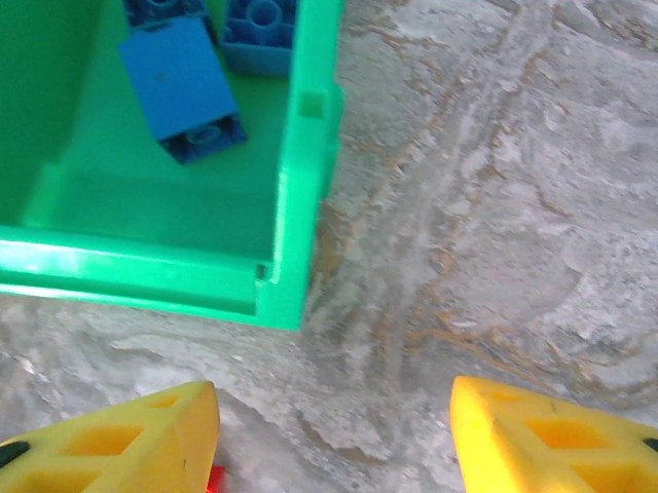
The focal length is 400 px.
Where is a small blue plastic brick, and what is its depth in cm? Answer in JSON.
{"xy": [170, 61], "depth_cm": 14.2}
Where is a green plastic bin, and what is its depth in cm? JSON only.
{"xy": [110, 223], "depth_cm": 16.6}
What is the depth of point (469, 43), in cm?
18.6
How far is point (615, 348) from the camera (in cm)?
16.7
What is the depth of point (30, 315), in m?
0.163
